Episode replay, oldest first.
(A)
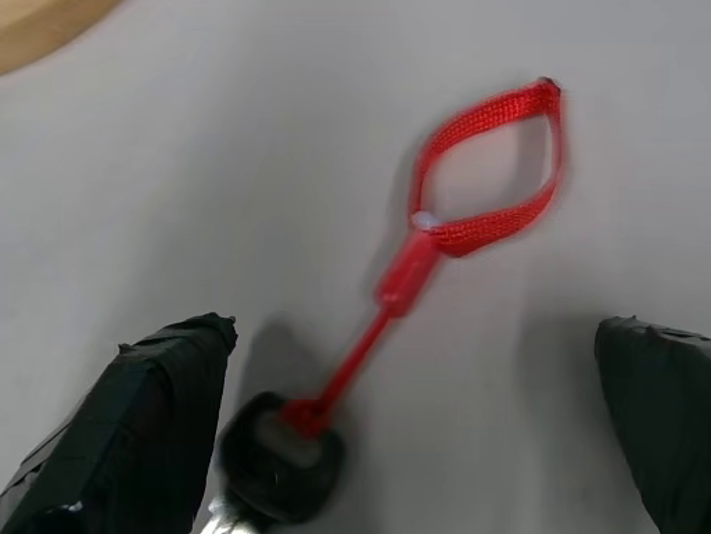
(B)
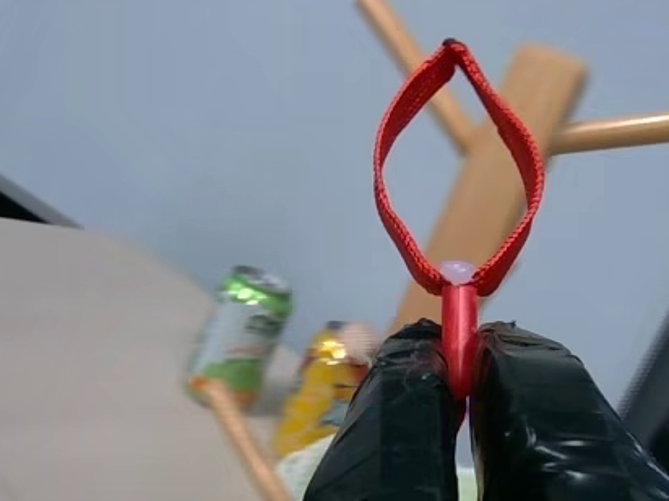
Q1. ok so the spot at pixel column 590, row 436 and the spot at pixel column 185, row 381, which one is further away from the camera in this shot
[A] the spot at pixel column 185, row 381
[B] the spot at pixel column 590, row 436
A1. A

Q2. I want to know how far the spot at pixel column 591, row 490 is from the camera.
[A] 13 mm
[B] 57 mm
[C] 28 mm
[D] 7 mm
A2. B

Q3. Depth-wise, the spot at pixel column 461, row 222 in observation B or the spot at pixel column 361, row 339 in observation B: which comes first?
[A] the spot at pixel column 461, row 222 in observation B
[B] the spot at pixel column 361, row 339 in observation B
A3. A

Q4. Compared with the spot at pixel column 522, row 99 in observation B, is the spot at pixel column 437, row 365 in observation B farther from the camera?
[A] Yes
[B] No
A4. B

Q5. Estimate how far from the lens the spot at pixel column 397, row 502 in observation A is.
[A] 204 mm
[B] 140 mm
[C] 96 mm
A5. C

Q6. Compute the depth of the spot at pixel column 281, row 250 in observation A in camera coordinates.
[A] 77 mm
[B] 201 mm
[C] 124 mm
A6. C

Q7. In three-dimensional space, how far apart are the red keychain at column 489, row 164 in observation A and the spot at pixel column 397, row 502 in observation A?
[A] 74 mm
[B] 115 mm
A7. A

